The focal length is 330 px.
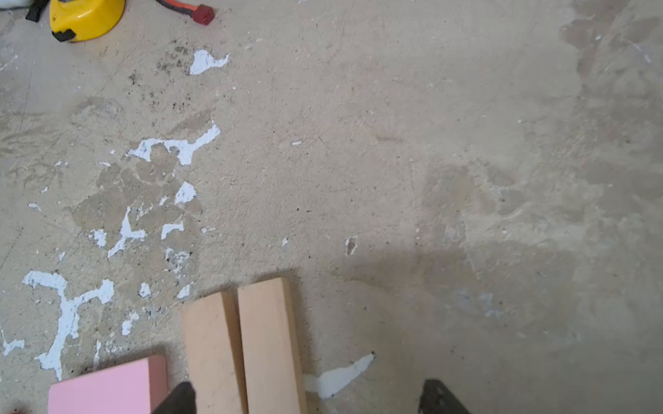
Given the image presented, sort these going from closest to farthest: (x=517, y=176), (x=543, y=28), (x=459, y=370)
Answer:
1. (x=459, y=370)
2. (x=517, y=176)
3. (x=543, y=28)

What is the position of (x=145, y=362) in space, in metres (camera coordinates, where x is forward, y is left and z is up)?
(0.163, 0.097, -0.076)

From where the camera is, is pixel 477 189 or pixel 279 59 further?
pixel 279 59

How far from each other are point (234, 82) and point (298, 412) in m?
0.20

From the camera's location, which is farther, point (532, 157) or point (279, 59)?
point (279, 59)

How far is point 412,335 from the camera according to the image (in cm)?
16.4

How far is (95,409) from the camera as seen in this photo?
15.8 centimetres

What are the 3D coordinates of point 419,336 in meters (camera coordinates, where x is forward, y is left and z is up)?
(0.163, -0.042, -0.059)

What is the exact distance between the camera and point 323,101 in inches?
8.33

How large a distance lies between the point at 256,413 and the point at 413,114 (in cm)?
17.2

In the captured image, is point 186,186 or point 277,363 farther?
point 186,186

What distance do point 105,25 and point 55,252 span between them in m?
0.18

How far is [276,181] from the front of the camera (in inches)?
7.84

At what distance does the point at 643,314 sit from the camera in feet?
0.51

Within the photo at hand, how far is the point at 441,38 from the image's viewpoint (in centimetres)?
21.5

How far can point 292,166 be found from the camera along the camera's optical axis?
20.0 centimetres

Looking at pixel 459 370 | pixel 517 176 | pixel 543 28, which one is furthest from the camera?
pixel 543 28

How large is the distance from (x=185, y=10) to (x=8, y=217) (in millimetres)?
195

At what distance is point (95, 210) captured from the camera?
212 mm

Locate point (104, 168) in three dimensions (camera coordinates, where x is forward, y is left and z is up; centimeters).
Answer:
(22.2, 16.1, 2.6)

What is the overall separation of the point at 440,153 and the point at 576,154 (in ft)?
0.22

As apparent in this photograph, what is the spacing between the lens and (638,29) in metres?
0.20

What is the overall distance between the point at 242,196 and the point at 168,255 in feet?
0.18
